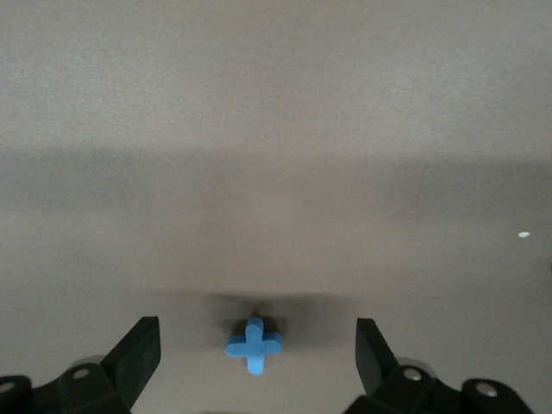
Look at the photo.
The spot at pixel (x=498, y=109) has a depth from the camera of 154 millimetres.
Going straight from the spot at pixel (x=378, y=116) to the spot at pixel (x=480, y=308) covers 114 millimetres.
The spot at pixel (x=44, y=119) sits 161 millimetres from the camera.
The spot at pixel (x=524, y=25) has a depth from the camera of 147 millimetres.
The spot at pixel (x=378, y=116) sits 156 millimetres from the camera.
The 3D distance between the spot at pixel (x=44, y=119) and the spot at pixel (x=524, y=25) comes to 226 millimetres.
